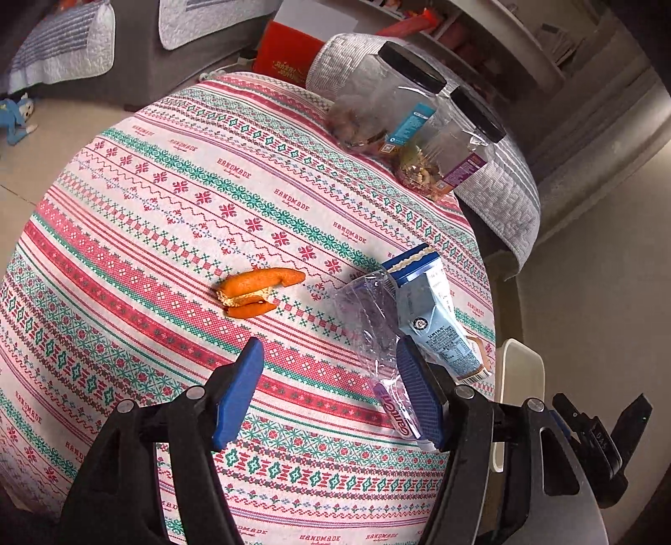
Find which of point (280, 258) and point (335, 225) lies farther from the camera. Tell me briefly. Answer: Point (335, 225) is the farther one.
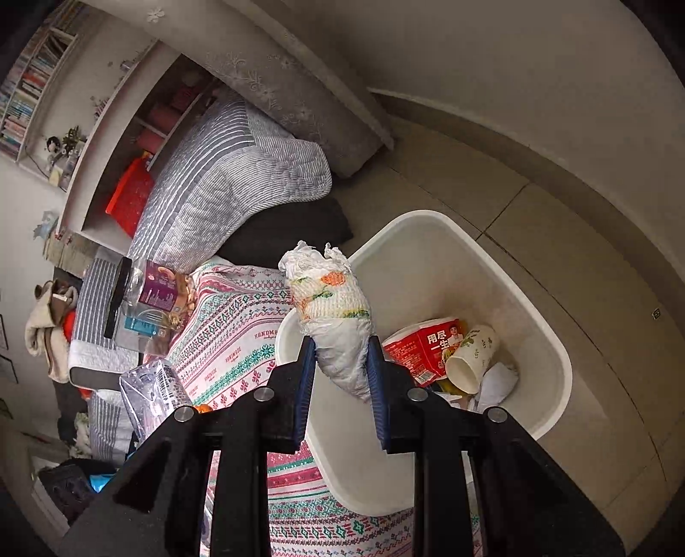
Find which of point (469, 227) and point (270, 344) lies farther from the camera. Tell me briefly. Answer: Point (469, 227) is the farther one.
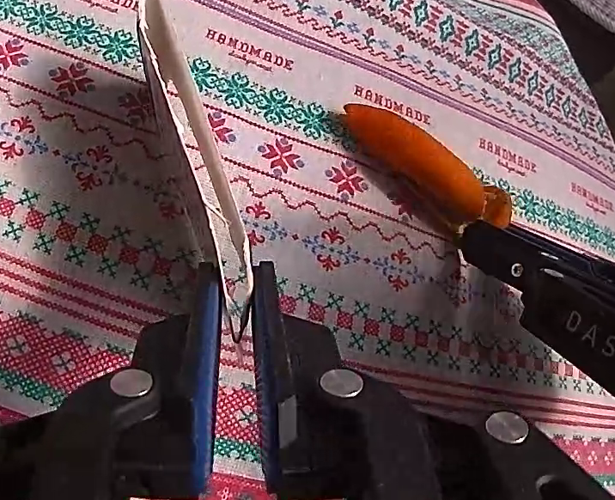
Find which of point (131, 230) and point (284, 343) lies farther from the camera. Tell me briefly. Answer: Point (131, 230) is the farther one.
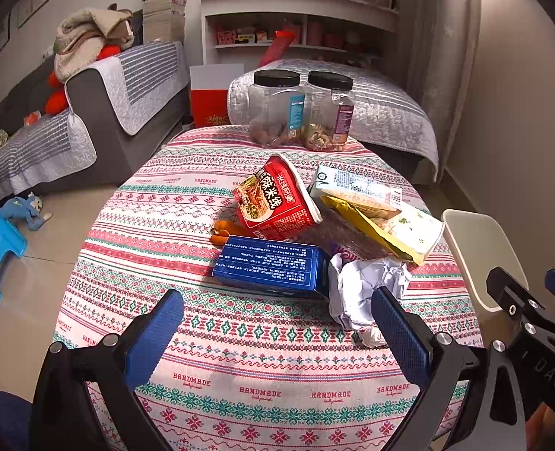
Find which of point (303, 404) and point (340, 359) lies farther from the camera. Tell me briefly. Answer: Point (340, 359) is the farther one.
